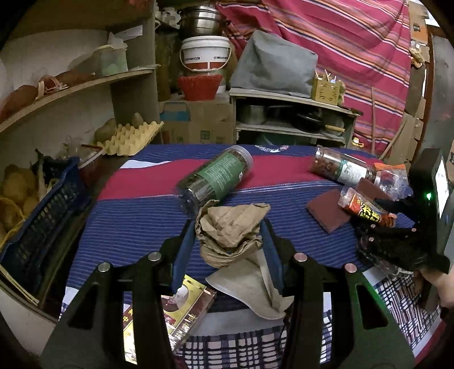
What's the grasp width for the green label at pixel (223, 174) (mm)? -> 47 millimeters.
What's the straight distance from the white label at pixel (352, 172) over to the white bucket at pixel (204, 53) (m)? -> 0.951 meters.
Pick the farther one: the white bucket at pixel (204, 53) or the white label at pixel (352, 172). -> The white bucket.
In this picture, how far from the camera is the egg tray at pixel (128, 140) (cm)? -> 59.9 centimeters.
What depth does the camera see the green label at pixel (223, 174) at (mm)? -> 240 millimeters.
